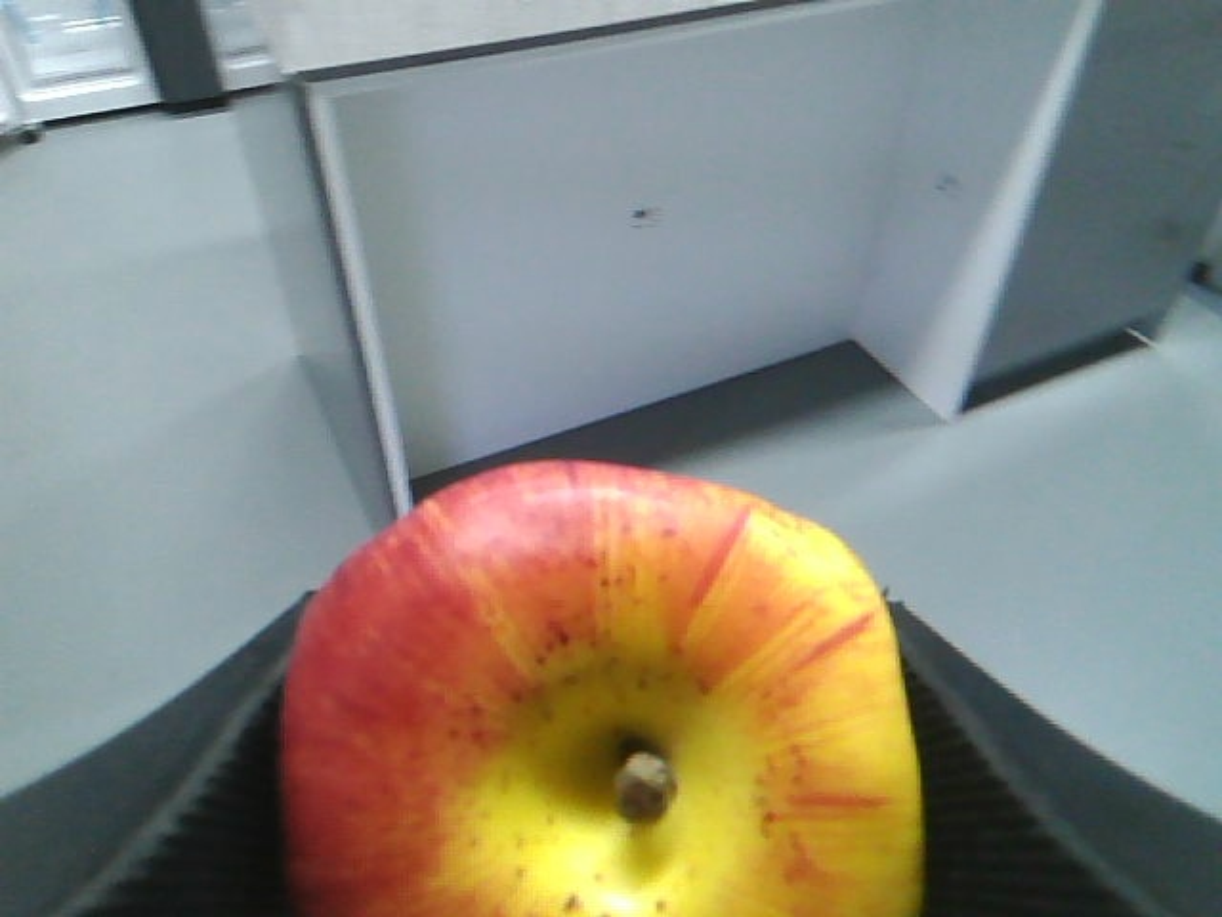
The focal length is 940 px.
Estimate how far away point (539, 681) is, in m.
0.09
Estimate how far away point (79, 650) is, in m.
1.49
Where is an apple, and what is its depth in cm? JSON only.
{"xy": [596, 688], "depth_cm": 9.5}
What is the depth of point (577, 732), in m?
0.10
